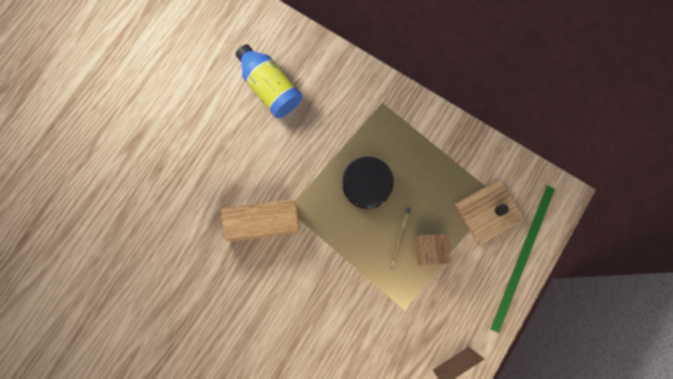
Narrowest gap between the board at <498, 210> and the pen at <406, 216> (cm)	7.5
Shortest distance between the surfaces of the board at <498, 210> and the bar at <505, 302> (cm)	1.4
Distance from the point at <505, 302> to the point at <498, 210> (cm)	15.2
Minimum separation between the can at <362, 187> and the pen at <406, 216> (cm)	3.5
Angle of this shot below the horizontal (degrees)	79
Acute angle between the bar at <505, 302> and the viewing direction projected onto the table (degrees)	20
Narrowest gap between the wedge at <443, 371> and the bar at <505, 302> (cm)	4.5
